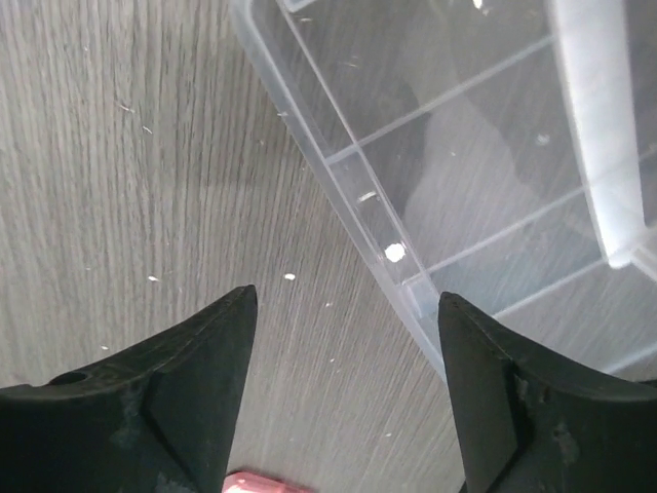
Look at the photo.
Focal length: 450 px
Which sits in front relative to the camera, the spot at pixel (x=621, y=363) or the spot at pixel (x=63, y=274)?
=> The spot at pixel (x=63, y=274).
Give the range difference of the spot at pixel (x=352, y=301) relative to the spot at pixel (x=470, y=129).
=> About 1.8 inches.
What's the extra depth of the spot at pixel (x=445, y=141) beyond the spot at pixel (x=410, y=29)?
=> About 1.2 inches.
Any idea how far the spot at pixel (x=621, y=363) is from the spot at pixel (x=470, y=129)?
=> About 10.5 inches.
Can you tell how far the spot at pixel (x=452, y=102) is from the camera?
=> About 7.2 inches.
Say how far the spot at pixel (x=63, y=274) is from the spot at pixel (x=452, y=102).
=> About 7.1 inches.
